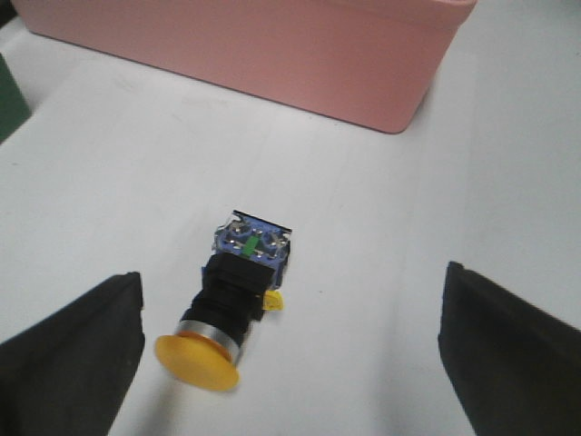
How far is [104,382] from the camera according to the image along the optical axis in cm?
8.4

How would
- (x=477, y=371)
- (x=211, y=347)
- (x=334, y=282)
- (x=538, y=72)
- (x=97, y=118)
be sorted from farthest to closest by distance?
(x=538, y=72) → (x=97, y=118) → (x=334, y=282) → (x=211, y=347) → (x=477, y=371)

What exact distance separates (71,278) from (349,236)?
145mm

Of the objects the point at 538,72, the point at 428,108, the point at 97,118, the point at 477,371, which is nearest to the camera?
the point at 477,371

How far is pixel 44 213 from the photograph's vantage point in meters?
0.244

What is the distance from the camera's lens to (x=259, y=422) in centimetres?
19.1

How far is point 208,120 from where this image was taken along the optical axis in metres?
0.294

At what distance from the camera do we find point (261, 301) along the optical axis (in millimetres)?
199

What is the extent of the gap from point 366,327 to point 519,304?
14.5 centimetres

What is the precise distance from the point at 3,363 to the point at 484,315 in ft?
0.266

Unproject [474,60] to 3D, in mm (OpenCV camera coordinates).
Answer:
(145, -109, 356)

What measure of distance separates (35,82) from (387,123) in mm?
237

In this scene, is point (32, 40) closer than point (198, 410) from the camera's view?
No

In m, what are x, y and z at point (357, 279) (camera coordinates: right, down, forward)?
(0.035, 0.043, 0.235)

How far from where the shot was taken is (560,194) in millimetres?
279

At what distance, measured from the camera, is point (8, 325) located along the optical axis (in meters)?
0.206

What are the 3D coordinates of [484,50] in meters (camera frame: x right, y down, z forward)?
(0.157, -0.120, 0.365)

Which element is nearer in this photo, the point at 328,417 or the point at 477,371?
the point at 477,371

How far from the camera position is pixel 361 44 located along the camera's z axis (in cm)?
24.6

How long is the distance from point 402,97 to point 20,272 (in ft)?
0.746

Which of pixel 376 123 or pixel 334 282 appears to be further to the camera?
pixel 376 123

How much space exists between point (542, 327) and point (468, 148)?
24.2cm

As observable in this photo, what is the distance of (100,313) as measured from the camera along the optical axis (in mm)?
82
